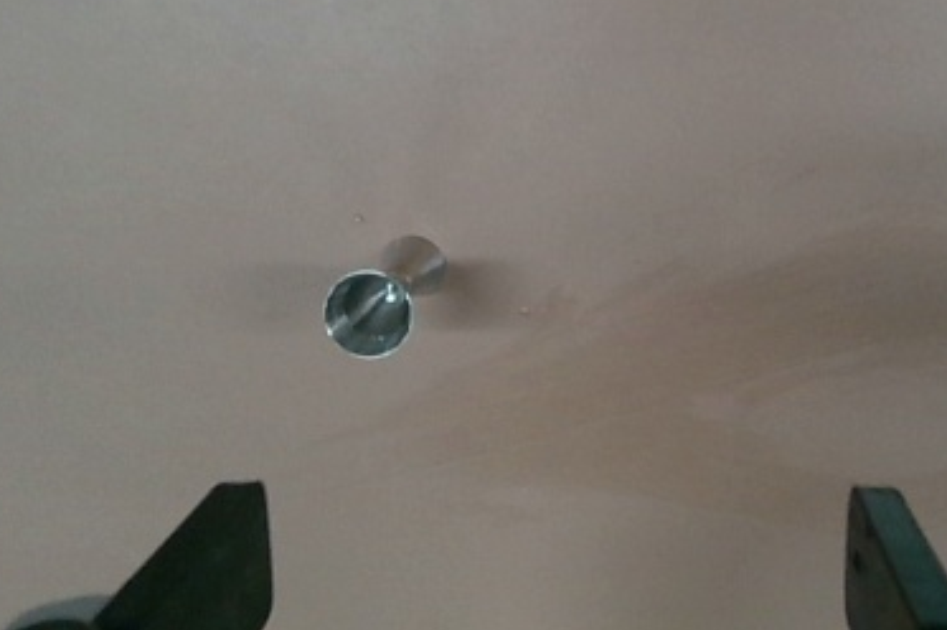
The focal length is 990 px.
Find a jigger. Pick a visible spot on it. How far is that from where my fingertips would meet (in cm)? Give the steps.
Where the fingertips would meet: at (558, 545), depth ≈ 16.4 cm
Jigger: at (371, 301), depth ≈ 52.7 cm
Forward = object depth − fingertip depth = 52.7 − 16.4 = 36.3 cm
Right of the fingertips ≈ -12.2 cm
Down from the fingertips ≈ 0.6 cm
Straight-line distance = √(forward² + right² + down²) = √(36.3² + (-12.2)² + 0.6²) = 38.3 cm
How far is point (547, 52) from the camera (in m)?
0.614
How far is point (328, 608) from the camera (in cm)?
66.5
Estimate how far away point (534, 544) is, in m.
0.658
